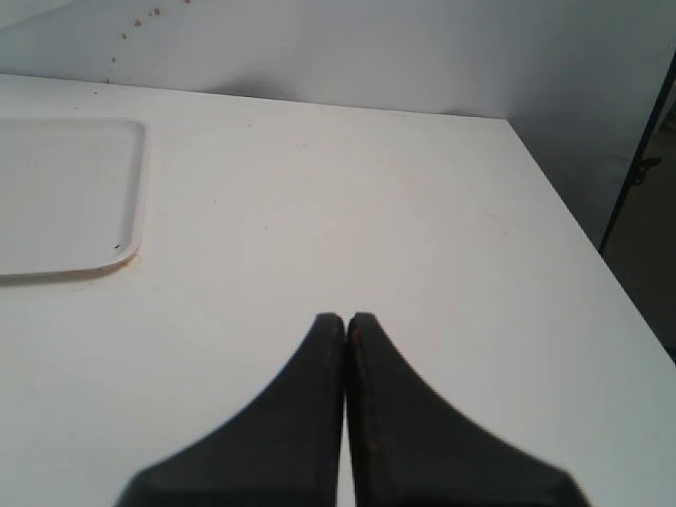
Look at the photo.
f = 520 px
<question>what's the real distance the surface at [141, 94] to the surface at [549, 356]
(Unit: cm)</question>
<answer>Roughly 56.1 centimeters.</answer>
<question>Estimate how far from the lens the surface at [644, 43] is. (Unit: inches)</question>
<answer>Roughly 25.5 inches.</answer>
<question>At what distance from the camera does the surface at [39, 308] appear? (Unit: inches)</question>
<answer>Roughly 14.0 inches.</answer>
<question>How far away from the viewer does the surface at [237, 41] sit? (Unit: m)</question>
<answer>Roughly 0.667 meters.</answer>
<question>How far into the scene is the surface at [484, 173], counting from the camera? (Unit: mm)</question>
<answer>Roughly 587 millimeters.</answer>
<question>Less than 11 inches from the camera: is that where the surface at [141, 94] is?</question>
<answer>No.</answer>
